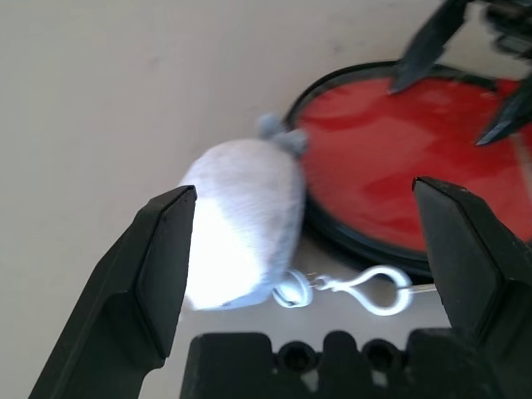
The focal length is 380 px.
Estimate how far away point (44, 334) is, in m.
0.197
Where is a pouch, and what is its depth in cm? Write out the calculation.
Position in the image: (244, 224)
Endpoints: (243, 138), (243, 306)
Apparent size = 306 - 138 = 168 px
Real size ~ 8.1 cm
Distance from the camera = focal length * real size / apparent size = 380 * 8.1 / 168 = 18.3 cm
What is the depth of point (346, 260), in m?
0.213
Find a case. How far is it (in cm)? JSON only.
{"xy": [354, 237], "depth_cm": 21.2}
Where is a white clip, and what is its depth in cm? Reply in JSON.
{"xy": [360, 289], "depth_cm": 20.4}
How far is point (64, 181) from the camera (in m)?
0.262
